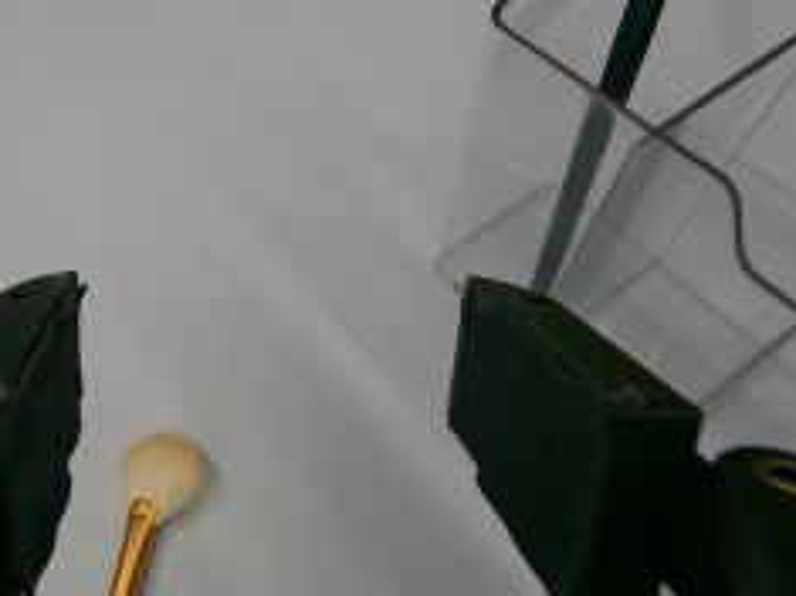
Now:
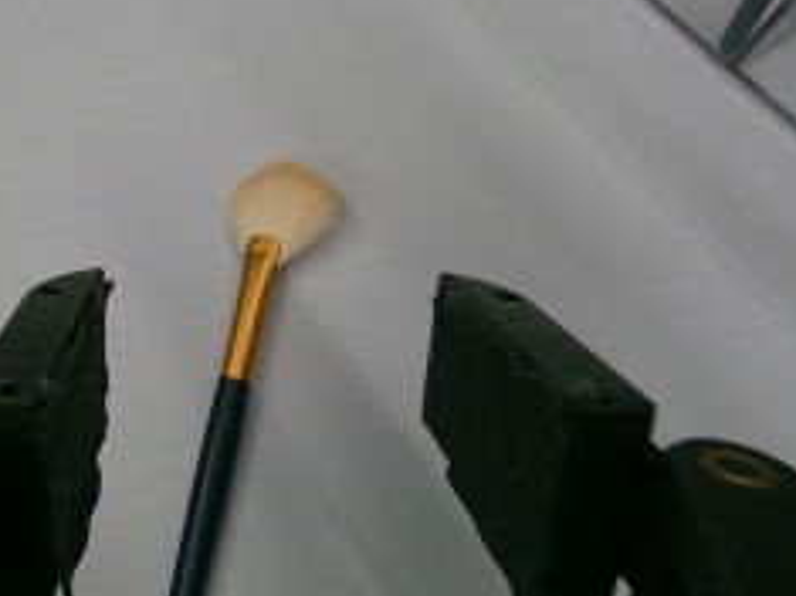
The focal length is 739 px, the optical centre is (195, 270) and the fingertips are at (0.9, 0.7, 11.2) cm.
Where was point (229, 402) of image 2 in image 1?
out of view
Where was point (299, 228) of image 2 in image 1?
[174, 492]
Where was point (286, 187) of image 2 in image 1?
[163, 455]
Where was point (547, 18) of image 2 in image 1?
[383, 308]
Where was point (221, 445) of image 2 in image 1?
out of view
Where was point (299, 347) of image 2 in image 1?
out of view
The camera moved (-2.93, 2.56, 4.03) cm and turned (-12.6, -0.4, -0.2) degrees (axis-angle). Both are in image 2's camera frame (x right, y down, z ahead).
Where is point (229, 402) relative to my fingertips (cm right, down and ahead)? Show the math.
Same point in image 1: out of view, so can't triangulate
Depth ~ 16.4 cm
Right of the camera = (x - centre x) * depth / focal length = (229 - 195) * 16.4 / 739 = 0.8 cm
Down from the camera = (y - centre y) * depth / focal length = (402 - 270) * 16.4 / 739 = 2.9 cm
Offset = (right, down, depth) - fingertips = (0.8, 2.9, 16.4) - (0.9, 0.7, 11.2) = (-0.1, 2.2, 5.2) cm
Is that point where the fingertips would close? no
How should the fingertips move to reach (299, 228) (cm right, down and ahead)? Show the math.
Same point in image 1: (174, 492)
Lens distortion: small
With the camera's turn undone = (174, 492) rotated by (12.6, 0.4, 0.2) degrees = (179, 323)
Shift in x = 179 - 299 = -120 px
Pixels from centre = 179 - 195 = -16 px
Depth = (focal length * move right - pixels from centre * move ahead) / shift = (739 * (-2.93) - (-16) * 4.03) / (-120) = (-2165.27 - (-64.48)) / (-120) = -2100.79 / (-120) = 17.5 cm
Right of the camera = (x - centre x) * depth / focal length = (299 - 195) * 17.5 / 739 = 2.5 cm
Down from the camera = (y - centre y) * depth / focal length = (228 - 270) * 17.5 / 739 = -1.0 cm
Offset = (right, down, depth) - fingertips = (2.5, -1.0, 17.5) - (0.9, 0.7, 11.2) = (1.6, -1.7, 6.3) cm
Is that point where the fingertips would close? no
